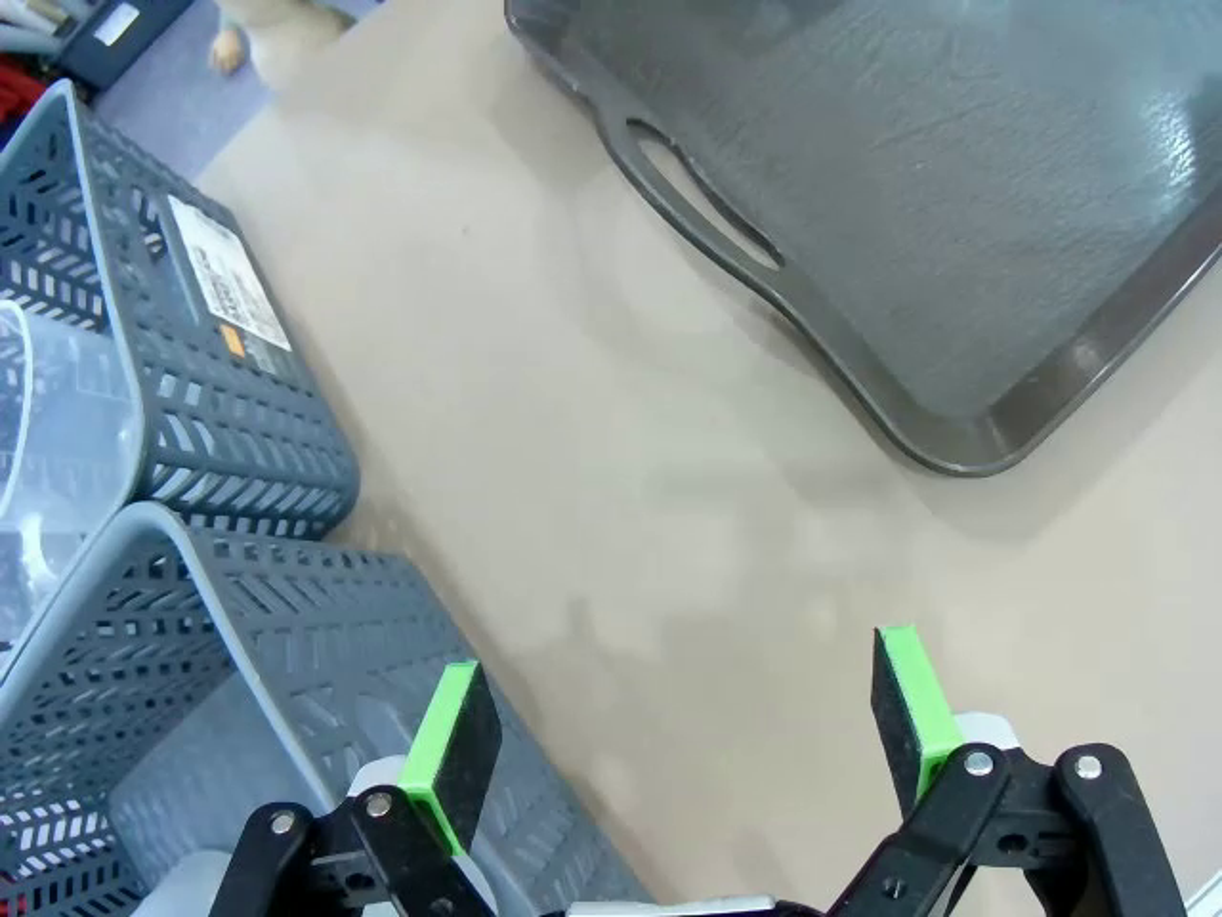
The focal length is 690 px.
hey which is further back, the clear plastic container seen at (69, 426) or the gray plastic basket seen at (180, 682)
The gray plastic basket.
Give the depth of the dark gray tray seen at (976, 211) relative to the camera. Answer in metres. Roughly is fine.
~0.23 m.
